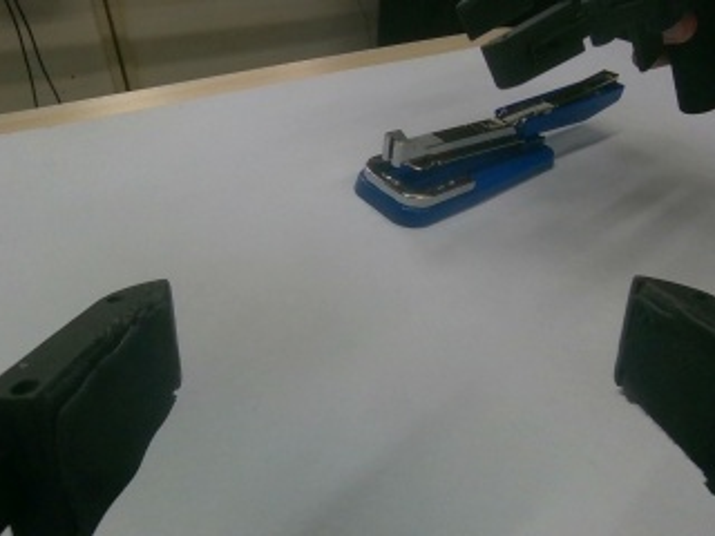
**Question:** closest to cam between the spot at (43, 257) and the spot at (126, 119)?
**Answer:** the spot at (43, 257)

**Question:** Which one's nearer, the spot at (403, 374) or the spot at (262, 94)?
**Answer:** the spot at (403, 374)

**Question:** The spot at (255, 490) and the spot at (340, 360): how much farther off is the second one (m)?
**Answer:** roughly 0.040 m

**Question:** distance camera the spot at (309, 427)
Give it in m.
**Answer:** roughly 0.171 m

